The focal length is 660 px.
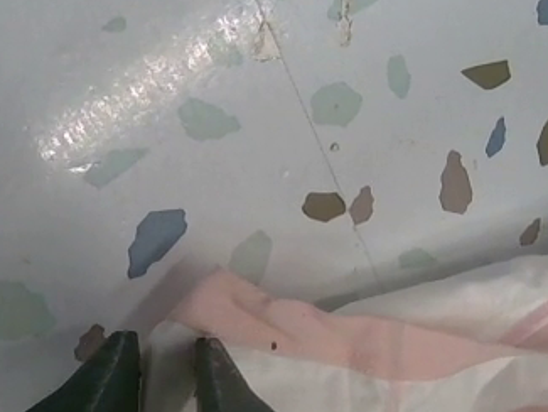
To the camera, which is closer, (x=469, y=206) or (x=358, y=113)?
(x=358, y=113)

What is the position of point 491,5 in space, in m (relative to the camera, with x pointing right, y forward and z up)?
(0.058, 0.186, 0.054)

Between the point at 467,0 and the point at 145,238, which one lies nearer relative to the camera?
the point at 145,238

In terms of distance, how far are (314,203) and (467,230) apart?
60 mm

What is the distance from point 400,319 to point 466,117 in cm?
6.0

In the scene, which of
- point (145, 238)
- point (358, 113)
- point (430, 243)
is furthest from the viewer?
point (430, 243)

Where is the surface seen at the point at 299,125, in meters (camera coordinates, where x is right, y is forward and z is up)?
(0.006, 0.166, 0.020)

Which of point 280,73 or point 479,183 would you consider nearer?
point 280,73

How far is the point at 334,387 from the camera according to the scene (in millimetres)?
181

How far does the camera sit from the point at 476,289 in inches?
7.71

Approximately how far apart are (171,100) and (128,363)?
0.058 metres

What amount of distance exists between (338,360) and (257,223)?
45 mm

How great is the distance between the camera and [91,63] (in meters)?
0.135

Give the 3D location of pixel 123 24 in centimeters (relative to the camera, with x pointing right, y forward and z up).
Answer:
(-3.1, 13.6, 3.8)

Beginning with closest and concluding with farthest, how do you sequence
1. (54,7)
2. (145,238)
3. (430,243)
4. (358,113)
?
1. (54,7)
2. (145,238)
3. (358,113)
4. (430,243)

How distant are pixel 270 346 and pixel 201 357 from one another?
0.138 feet

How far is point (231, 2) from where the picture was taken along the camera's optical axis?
14.7cm

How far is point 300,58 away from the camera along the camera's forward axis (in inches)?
6.32

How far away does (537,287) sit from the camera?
8.02 inches

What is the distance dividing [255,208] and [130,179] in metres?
0.034

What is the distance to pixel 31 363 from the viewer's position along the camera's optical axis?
0.146 meters

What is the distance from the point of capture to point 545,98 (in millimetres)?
208

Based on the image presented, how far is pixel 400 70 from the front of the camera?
0.580 ft
